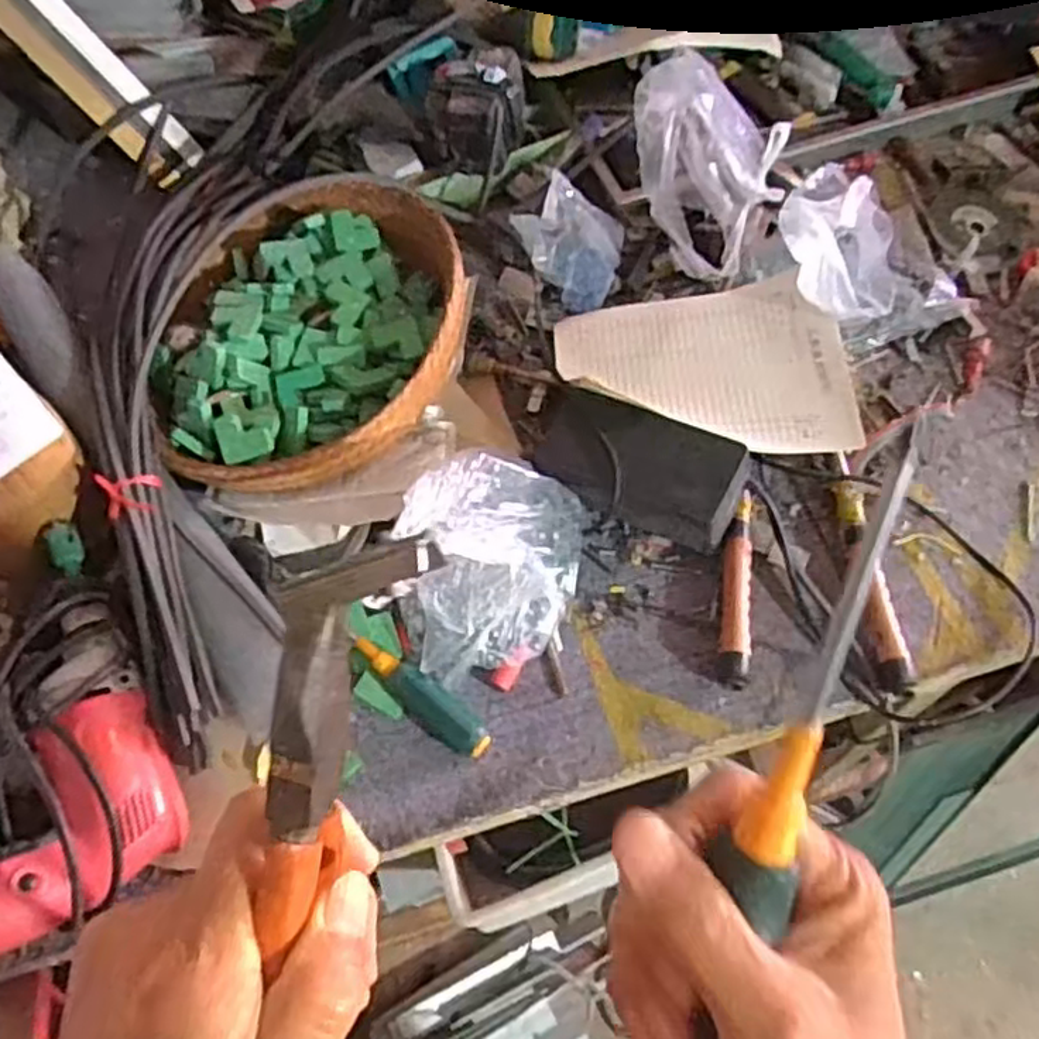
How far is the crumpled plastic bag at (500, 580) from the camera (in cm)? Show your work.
Opposite edges: (458, 452), (458, 684)
True span ≈ 17.9 cm
Apparent span = 684 - 452 = 232 px
Focal length ≈ 900 px
Depth = focal length × true span / apparent span = 900 × 17.9 / 232 = 69.4 cm
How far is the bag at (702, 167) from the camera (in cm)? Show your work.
Opposite edges: (702, 55), (704, 283)
True span ≈ 21.9 cm
Apparent span = √((704 - 702)² + (283 - 55)²) = 228 px
Depth = focal length × true span / apparent span = 900 × 21.9 / 228 = 86.4 cm
